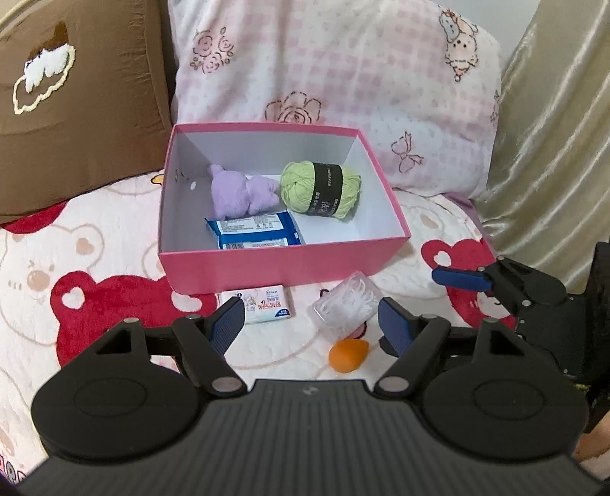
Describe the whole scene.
A pink box with a white inside sits open on a patterned blanket, holding a purple soft toy, a ball of yarn with a black label and a blue and white packet. In front of it are a small white pack, a clear plastic item and a small orange object. Two pillows and a shiny curtain are behind, and black gripper parts fill the bottom of the view.

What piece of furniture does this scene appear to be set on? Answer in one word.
Bed

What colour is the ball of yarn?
The ball of yarn is light green.

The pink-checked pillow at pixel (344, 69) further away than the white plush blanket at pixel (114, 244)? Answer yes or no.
Yes

